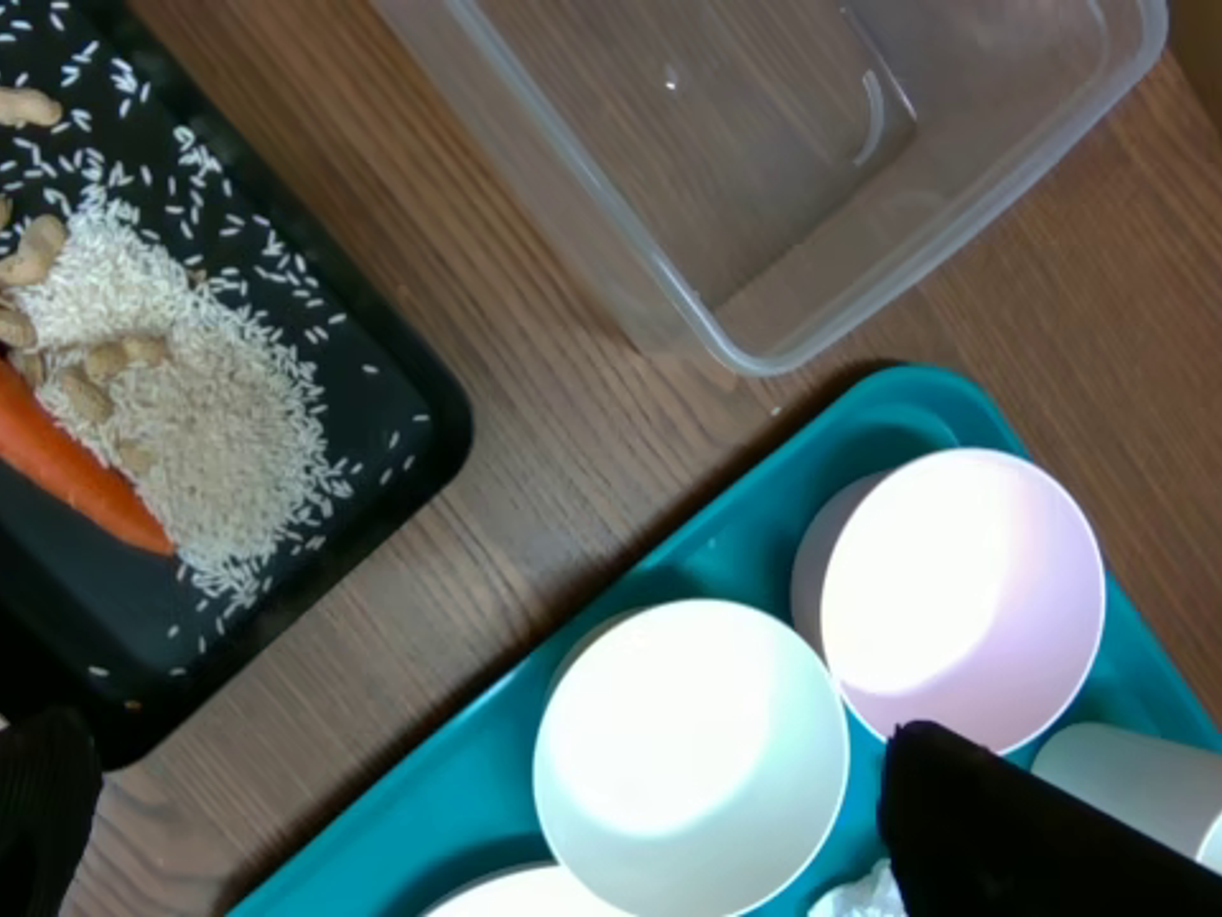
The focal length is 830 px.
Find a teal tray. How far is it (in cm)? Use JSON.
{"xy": [441, 826], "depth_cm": 33.2}
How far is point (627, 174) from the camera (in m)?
0.333
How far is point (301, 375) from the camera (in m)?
0.315
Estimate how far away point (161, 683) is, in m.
0.314
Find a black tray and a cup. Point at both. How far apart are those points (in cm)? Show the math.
Black tray: pixel (39, 602), depth ≈ 30.5 cm
Cup: pixel (696, 742), depth ≈ 33.4 cm
Gap across the image ≈ 25.8 cm
Depth gap = 33.4 − 30.5 = 2.9 cm
Distance = √(gap across the image² + depth gap²) = √(25.8² + 2.9²) = 26.0 cm
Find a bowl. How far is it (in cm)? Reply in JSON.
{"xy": [950, 571], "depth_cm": 34.8}
